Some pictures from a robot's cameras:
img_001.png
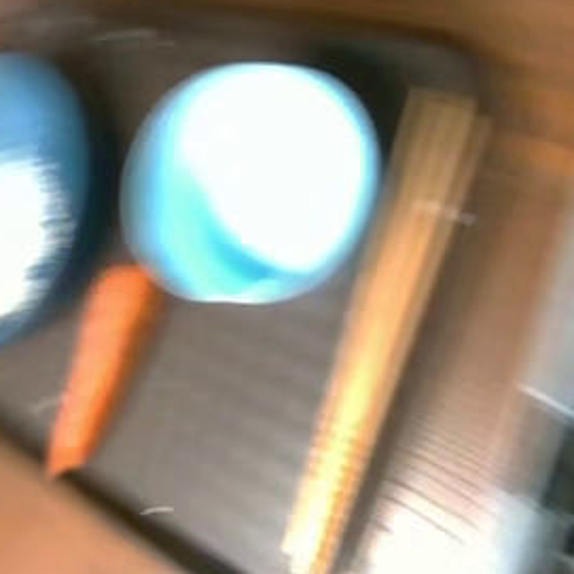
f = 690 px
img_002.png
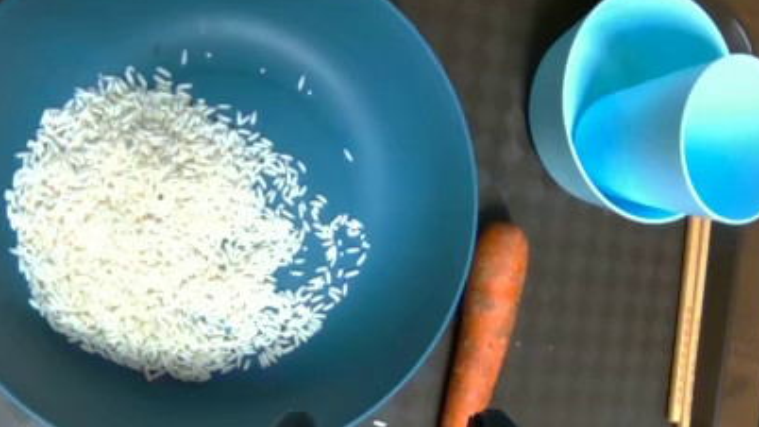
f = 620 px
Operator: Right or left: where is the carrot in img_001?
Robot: left
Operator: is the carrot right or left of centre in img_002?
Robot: right
